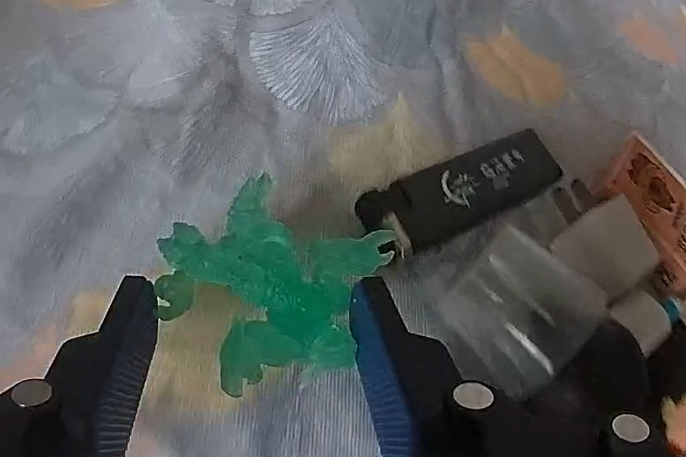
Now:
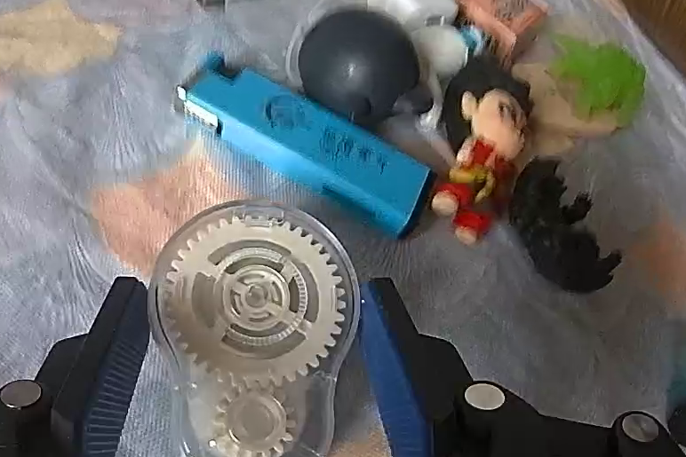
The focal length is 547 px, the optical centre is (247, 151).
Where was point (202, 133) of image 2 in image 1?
out of view
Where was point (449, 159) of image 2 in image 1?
hidden
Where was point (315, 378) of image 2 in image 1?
out of view
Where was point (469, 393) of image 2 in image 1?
on the gripper
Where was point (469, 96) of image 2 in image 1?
[669, 400]
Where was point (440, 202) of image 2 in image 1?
out of view
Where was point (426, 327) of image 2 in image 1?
out of view
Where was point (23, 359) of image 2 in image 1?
out of view
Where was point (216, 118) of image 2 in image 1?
out of view
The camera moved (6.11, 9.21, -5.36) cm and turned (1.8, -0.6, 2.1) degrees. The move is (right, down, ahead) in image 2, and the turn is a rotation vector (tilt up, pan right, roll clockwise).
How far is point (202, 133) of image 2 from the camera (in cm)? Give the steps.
Match in image 1: out of view, so can't triangulate
Depth by eye ≈ 16.7 cm
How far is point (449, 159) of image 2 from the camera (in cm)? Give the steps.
Match in image 1: hidden, so can't triangulate
Depth by eye ≈ 17.8 cm
